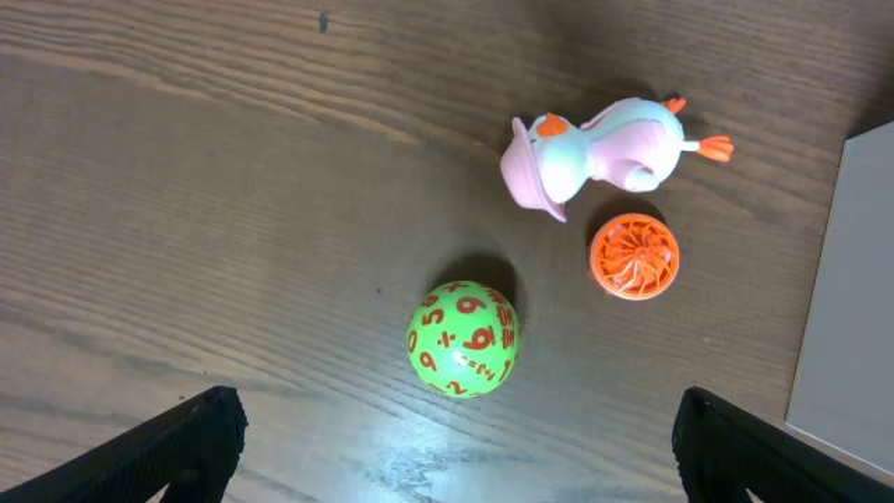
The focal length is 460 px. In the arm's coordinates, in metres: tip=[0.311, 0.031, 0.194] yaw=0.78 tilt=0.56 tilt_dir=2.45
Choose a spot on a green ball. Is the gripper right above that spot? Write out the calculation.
Green ball: at (464, 336)
Going straight down, the gripper lands at: (465, 343)
Error right in the image ≈ -0.001 m
Error up in the image ≈ 0.004 m
Image right, in the arm's axes = (cos(yaw), sin(yaw)) = (cos(0.78), sin(0.78)) = (0.711, 0.703)
Image up, in the arm's axes = (-sin(yaw), cos(yaw)) = (-0.703, 0.711)
Move = error right × image right + error up × image up = -0.001 × (0.711, 0.703) + 0.004 × (-0.703, 0.711) = (-0.004, 0.002) m
New position = tip + move = (0.311, 0.031) + (-0.004, 0.002) = (0.307, 0.033) m
Distance to move = √((-0.004)² + 0.002²) = 0.004 m
Lined up (within 0.02 m)? 0.004 < 0.02, so yes
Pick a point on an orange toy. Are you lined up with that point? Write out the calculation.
Orange toy: at (634, 249)
Going straight down, the gripper lands at: (465, 343)
Error right in the image ≈ 0.099 m
Error up in the image ≈ 0.052 m
Image right, in the arm's axes = (cos(yaw), sin(yaw)) = (cos(0.78), sin(0.78)) = (0.711, 0.703)
Image up, in the arm's axes = (-sin(yaw), cos(yaw)) = (-0.703, 0.711)
Move = error right × image right + error up × image up = 0.099 × (0.711, 0.703) + 0.052 × (-0.703, 0.711) = (0.034, 0.107) m
New position = tip + move = (0.311, 0.031) + (0.034, 0.107) = (0.345, 0.138) m
Distance to move = √(0.034² + 0.107²) = 0.112 m
Lined up (within 0.02 m)? 0.112 ≥ 0.02, so no
